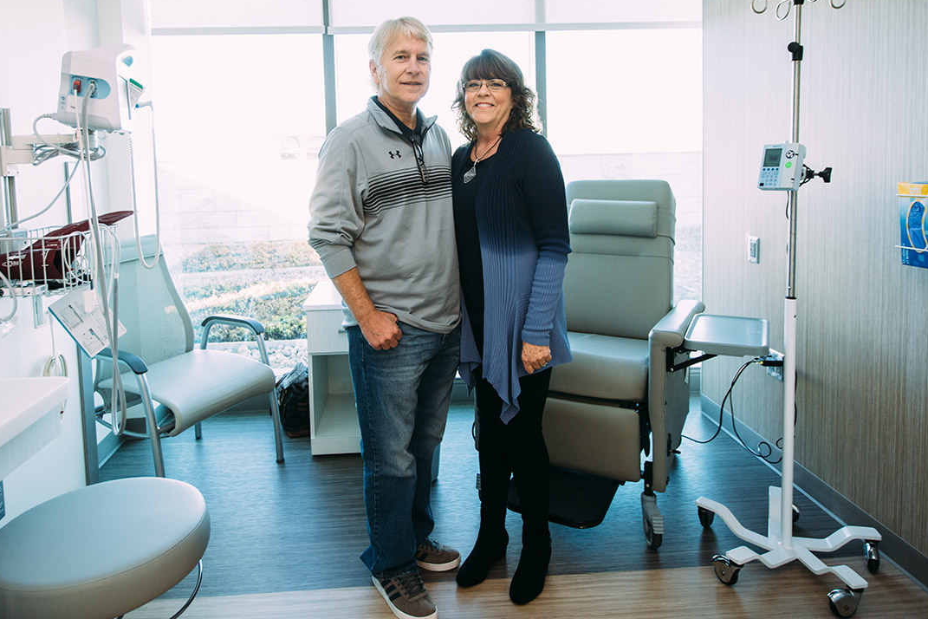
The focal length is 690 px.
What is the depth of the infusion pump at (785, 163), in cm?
188.1
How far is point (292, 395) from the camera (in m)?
3.176
